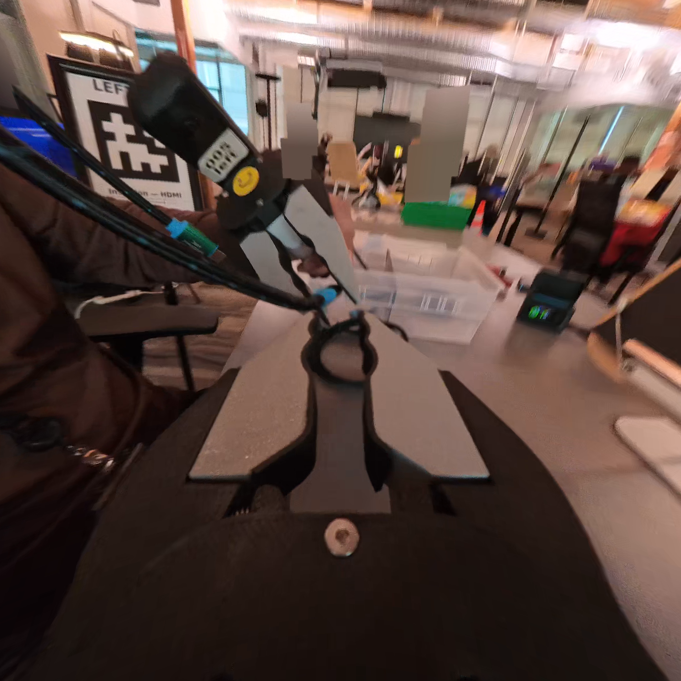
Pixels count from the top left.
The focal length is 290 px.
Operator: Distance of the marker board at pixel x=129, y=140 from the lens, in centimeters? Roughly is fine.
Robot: Depth: 65 cm.
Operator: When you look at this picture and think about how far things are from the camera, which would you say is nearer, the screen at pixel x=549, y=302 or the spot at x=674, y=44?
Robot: The nearer one is the screen at pixel x=549, y=302.
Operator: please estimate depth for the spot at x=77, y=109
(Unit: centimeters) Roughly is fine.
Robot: Its depth is about 60 cm.
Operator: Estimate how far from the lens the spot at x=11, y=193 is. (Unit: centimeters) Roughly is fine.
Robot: 30 cm from the camera.
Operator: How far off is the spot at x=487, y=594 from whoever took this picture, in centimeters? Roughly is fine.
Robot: Looks like 4 cm.
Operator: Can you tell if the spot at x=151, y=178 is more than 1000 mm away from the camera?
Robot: nope
